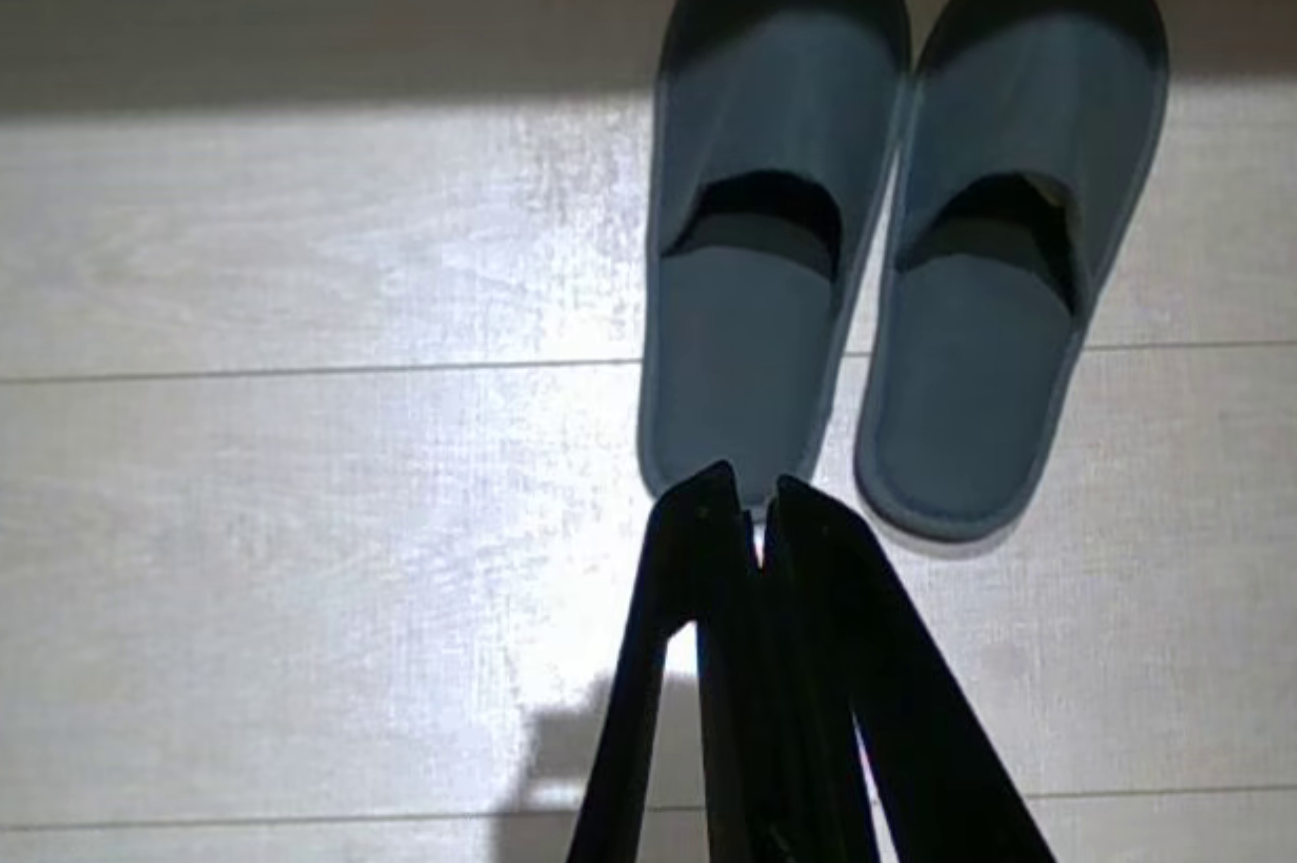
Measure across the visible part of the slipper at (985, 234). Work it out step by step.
Physical span ~ 9.4 cm
Endpoints: (898, 211), (1109, 269)
Span in pixels = sqrt((1109 - 898)**2 + (269 - 211)**2) = 219 px
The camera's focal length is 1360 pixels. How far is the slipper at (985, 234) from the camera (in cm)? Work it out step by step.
Depth = focal length * physical span / span in pixels = 1360 * 9.4 / 219 = 58.4 cm
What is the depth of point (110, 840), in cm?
58.5
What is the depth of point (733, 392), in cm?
59.1
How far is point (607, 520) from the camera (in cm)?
59.9
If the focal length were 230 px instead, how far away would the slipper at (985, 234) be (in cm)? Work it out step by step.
Depth = focal length * physical span / span in pixels = 230 * 9.4 / 219 = 9.9 cm
